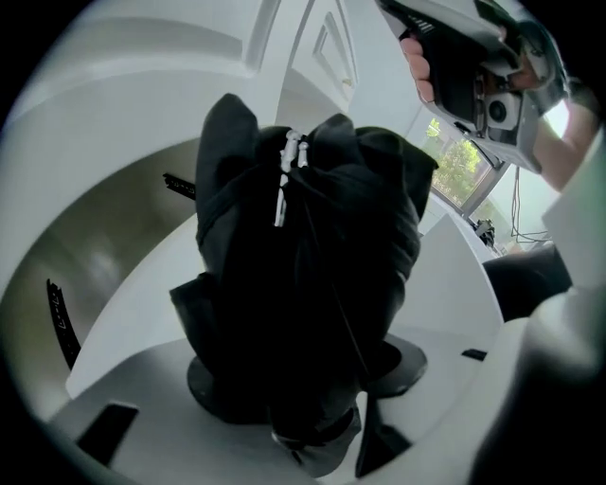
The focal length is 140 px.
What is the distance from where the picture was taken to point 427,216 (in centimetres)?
83.9
